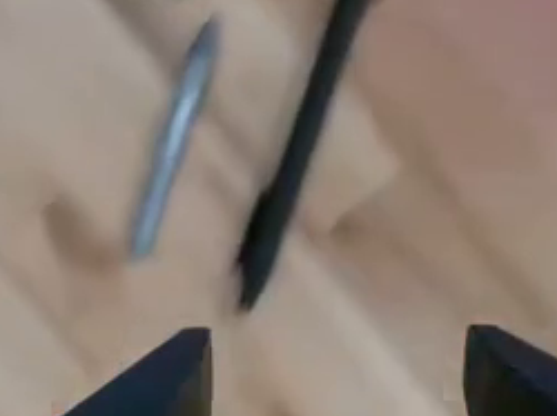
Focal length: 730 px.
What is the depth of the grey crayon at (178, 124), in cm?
26.2
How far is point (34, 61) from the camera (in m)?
0.263
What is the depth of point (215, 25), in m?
0.254
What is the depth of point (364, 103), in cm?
25.2
